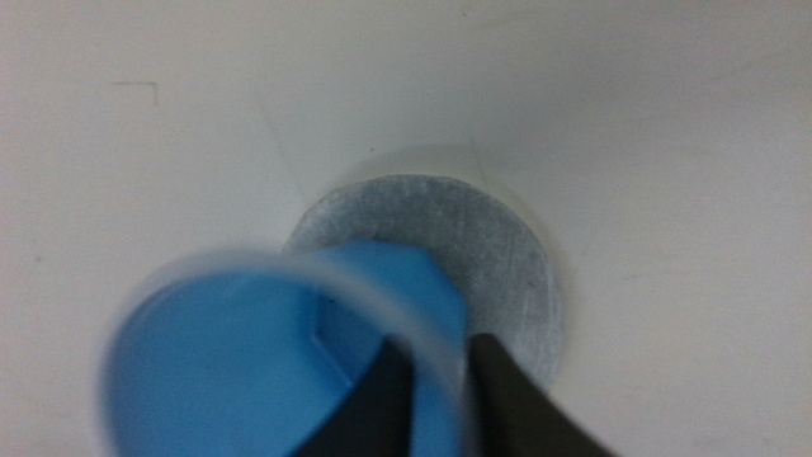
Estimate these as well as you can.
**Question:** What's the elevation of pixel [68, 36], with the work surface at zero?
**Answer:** About 0.0 cm.

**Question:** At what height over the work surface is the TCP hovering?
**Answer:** About 5.1 cm.

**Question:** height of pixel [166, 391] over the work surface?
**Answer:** About 1.5 cm.

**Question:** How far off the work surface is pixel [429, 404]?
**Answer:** About 1.5 cm.

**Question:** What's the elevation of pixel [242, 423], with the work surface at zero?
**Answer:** About 1.7 cm.

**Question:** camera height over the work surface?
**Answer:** About 16.6 cm.

